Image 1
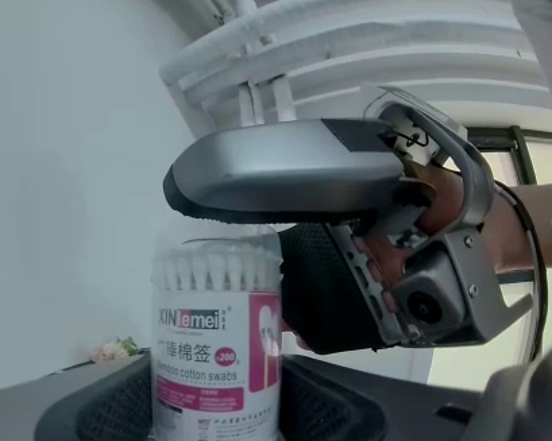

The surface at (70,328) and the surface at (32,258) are 24 cm apart.
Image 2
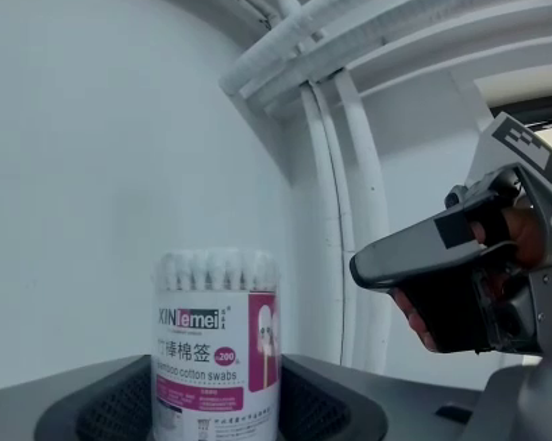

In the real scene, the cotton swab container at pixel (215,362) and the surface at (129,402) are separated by 4 cm, point to point.
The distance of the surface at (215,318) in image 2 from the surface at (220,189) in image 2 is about 87 cm.
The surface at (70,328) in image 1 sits 34 cm from the camera.
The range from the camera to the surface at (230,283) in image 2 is 6 cm.
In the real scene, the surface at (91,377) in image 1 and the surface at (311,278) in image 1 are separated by 12 cm, point to point.
